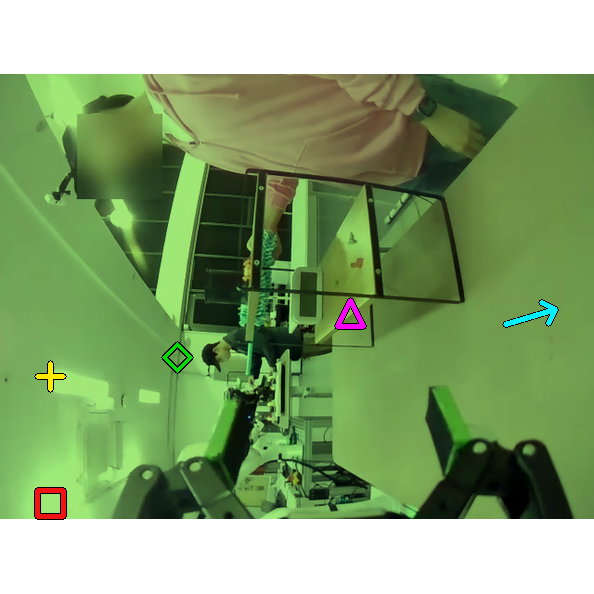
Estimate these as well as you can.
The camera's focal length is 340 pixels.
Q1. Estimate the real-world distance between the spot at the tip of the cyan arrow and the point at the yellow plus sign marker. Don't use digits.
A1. Two hundred ninety-eight centimetres

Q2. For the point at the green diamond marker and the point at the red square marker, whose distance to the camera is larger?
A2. The point at the green diamond marker

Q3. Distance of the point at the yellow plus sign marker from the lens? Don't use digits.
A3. Two hundred twenty centimetres

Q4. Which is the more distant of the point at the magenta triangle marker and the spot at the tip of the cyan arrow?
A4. The point at the magenta triangle marker

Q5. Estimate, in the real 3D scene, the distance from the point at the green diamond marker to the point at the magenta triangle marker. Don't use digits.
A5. Five hundred nineteen centimetres

